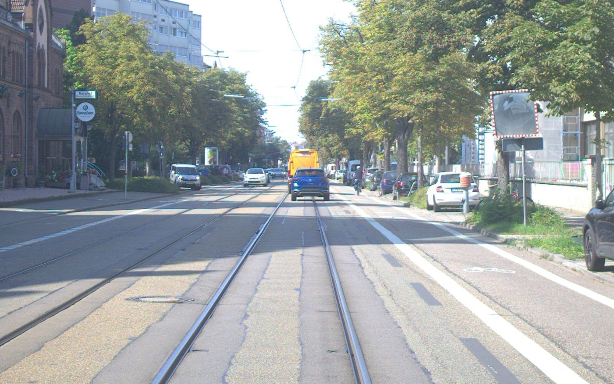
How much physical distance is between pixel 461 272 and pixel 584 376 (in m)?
10.2

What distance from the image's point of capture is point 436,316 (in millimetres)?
14347

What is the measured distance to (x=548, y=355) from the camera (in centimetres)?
1151

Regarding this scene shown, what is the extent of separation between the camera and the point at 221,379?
32.6 feet

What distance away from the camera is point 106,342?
11.9 meters

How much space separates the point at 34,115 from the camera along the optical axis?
229ft

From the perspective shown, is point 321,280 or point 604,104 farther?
point 604,104

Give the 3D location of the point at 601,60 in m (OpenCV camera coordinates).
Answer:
(5.32, -2.36, 24.26)

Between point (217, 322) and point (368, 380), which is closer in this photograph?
point (368, 380)

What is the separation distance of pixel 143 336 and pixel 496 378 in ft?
12.2

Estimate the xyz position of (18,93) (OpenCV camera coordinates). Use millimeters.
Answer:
(-14022, -4774, 65671)

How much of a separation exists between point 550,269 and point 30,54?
50846 millimetres

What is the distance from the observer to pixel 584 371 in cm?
1069

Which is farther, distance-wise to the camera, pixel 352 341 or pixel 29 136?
pixel 29 136

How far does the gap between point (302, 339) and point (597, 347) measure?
105 inches

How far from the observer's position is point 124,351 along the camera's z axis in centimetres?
1146

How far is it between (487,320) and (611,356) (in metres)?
2.46

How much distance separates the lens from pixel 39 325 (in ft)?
43.8

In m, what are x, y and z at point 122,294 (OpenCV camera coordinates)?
(-2.24, 1.23, 16.44)

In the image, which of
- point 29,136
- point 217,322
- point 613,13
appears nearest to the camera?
point 217,322

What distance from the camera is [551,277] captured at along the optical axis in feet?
66.8

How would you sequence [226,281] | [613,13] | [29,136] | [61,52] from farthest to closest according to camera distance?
[61,52]
[29,136]
[613,13]
[226,281]

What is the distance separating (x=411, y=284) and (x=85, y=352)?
7590mm
